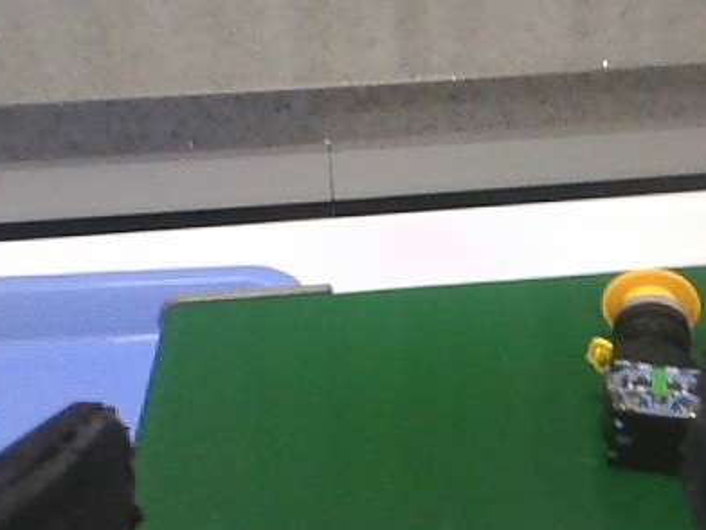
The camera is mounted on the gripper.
Which one is more in the foreground, the spot at pixel 253,276 or the spot at pixel 177,520? Answer: spot at pixel 177,520
Which sits in front relative to the camera, the spot at pixel 582,233 or the spot at pixel 553,312? Answer: spot at pixel 553,312
Compared with the spot at pixel 458,498, is the spot at pixel 159,354 closer to the camera? Answer: No
Tell me how far into the scene the spot at pixel 616,26 sits, measured from the camera. (Unit: cm) Answer: 59.2
Judging from the image, how far is the spot at pixel 458,498 from the spot at pixel 553,312? (Unit: cm) Answer: 11.3
If you measured straight from the spot at pixel 253,276 to the spot at pixel 159,354 with a ruler, what would you get? (Unit: cm) Answer: 10.8
